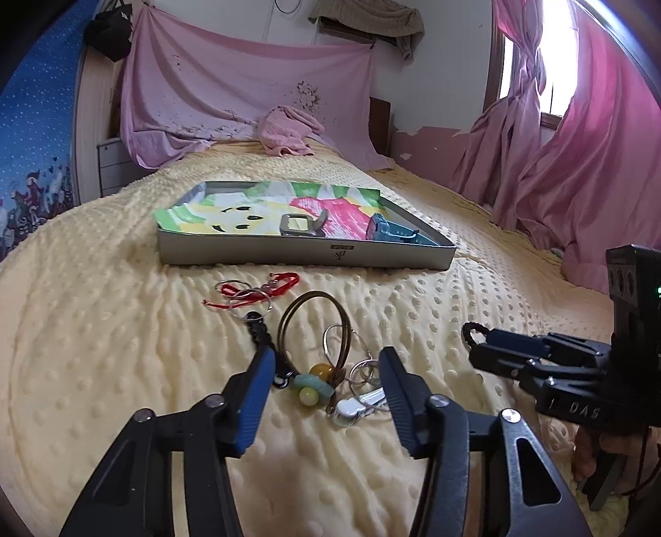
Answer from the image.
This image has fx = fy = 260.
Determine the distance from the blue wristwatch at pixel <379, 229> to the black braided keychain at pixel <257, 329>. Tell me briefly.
I'd say 18.4 cm.
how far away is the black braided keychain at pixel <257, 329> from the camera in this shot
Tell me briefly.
It's about 16.7 cm away.
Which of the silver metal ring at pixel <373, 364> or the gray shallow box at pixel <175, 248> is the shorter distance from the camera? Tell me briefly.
The silver metal ring.
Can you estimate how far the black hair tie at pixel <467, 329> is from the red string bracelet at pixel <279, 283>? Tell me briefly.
Roughly 16.6 cm.
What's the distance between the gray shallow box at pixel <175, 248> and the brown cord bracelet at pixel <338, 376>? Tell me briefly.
It's about 18.1 cm.
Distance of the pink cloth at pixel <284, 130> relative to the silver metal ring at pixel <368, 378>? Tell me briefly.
They're about 125.5 cm apart.
